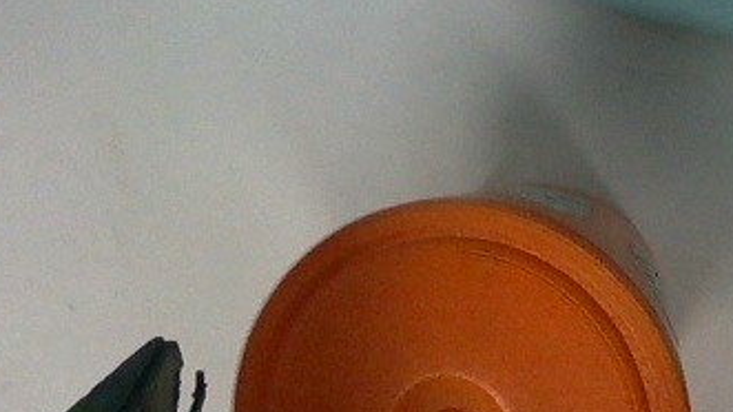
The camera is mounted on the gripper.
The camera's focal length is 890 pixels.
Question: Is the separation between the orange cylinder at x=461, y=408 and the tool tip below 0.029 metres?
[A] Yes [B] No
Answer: [A] Yes

